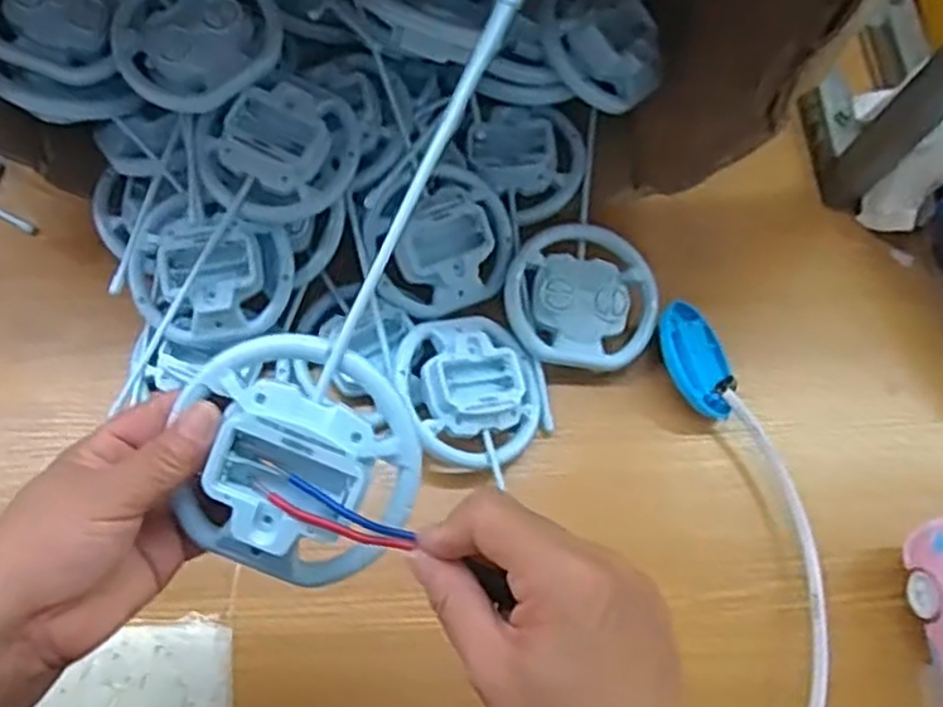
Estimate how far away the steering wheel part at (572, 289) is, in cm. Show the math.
Edges: (503, 300), (659, 300)
Real span ~ 10.7 cm
Span in the image = 659 - 503 = 156 px
Focal length ~ 820 px
Depth = focal length * real span / span in the image = 820 * 10.7 / 156 = 56.2 cm
